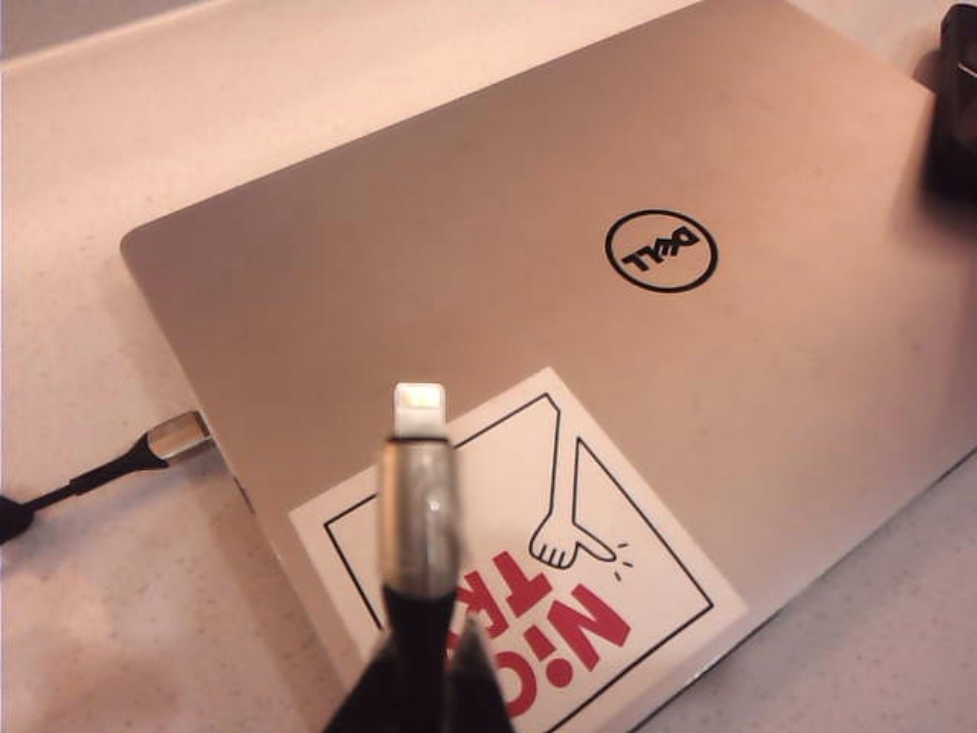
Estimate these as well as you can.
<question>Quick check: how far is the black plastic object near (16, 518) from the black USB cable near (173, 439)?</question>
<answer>approximately 49 mm</answer>
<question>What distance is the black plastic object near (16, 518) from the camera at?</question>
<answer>approximately 205 mm</answer>
